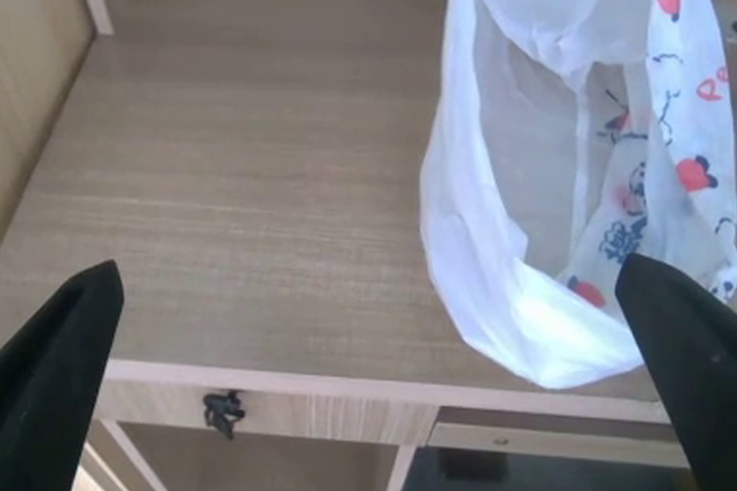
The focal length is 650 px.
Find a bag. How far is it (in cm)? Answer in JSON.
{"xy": [579, 161], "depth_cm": 47.5}
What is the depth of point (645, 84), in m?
0.437
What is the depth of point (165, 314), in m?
0.409
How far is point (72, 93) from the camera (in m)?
0.525
